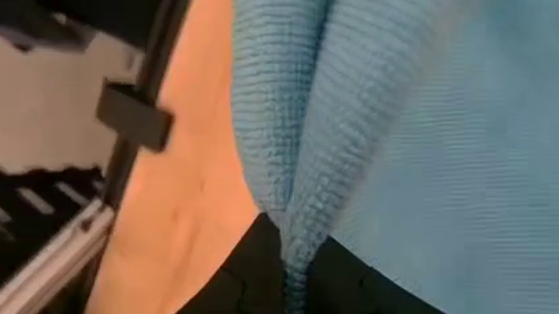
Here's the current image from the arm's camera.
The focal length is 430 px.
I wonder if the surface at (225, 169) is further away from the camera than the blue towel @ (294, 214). yes
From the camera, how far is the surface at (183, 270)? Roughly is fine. 27 cm
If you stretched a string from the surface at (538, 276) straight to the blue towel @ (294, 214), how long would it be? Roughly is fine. 14 cm
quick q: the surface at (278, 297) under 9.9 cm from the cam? yes
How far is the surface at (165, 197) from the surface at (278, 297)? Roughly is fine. 21 cm
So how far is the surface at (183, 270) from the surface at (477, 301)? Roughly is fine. 16 cm
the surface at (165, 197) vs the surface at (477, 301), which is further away the surface at (165, 197)
